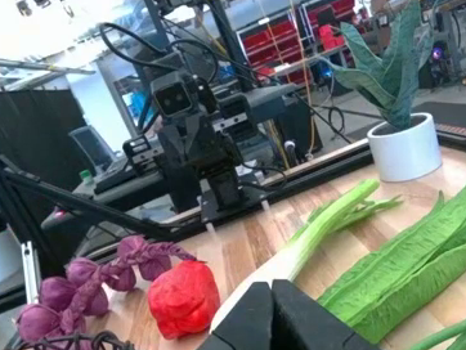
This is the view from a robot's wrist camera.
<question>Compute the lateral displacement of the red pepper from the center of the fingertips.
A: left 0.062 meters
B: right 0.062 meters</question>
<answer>A: left 0.062 meters</answer>
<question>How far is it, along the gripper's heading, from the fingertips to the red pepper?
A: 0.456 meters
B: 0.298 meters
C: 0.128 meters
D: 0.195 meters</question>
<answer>B: 0.298 meters</answer>
